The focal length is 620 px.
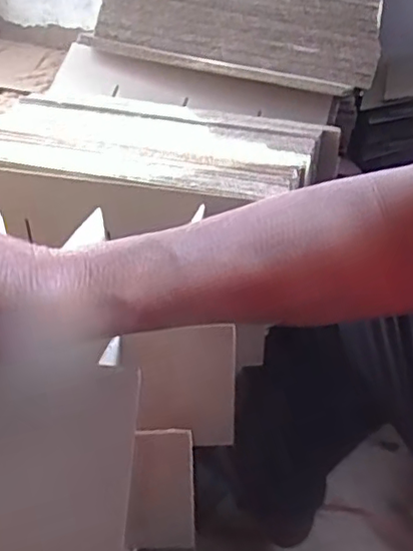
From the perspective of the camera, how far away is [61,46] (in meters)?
1.221

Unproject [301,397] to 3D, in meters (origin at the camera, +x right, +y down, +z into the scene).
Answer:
(0.099, 0.128, 0.653)

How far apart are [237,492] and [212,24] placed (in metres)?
0.606

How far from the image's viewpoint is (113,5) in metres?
0.836

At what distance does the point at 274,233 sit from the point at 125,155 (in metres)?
0.399

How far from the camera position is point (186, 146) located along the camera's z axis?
2.241 ft

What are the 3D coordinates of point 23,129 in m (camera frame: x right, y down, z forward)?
(-0.211, -0.168, 0.718)

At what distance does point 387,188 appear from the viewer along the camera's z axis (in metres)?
0.329

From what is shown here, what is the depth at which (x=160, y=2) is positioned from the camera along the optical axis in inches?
32.64

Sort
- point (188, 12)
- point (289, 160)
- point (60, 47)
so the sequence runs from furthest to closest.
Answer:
point (60, 47)
point (188, 12)
point (289, 160)

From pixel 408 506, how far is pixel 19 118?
0.700m

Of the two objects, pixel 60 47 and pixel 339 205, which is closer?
pixel 339 205

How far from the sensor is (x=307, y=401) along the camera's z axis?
0.650m

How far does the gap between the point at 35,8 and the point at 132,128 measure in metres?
0.660

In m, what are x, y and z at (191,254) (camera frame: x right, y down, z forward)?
(-0.007, -0.009, 0.284)

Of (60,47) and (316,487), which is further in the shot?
(60,47)

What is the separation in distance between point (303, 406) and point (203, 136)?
0.317 metres

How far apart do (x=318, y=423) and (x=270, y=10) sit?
20.60 inches

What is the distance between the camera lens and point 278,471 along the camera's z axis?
2.406ft

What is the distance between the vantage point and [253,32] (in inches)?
31.94

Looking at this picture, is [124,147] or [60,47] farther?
[60,47]

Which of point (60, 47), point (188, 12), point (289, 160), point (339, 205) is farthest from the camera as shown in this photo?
point (60, 47)

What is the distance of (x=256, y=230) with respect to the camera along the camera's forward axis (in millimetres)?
302
